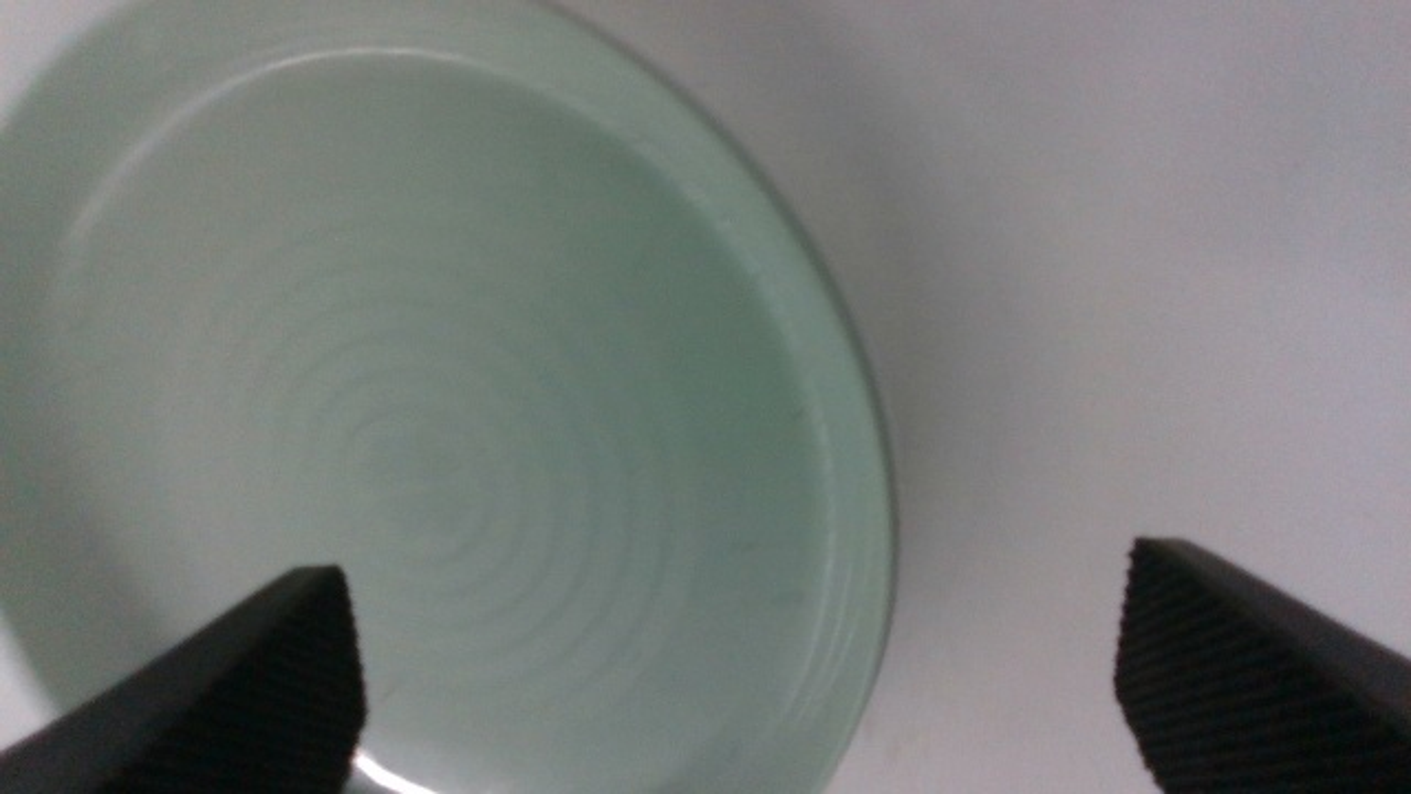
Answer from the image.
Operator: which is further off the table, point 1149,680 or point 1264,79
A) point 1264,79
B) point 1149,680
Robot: B
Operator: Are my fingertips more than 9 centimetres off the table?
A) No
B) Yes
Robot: A
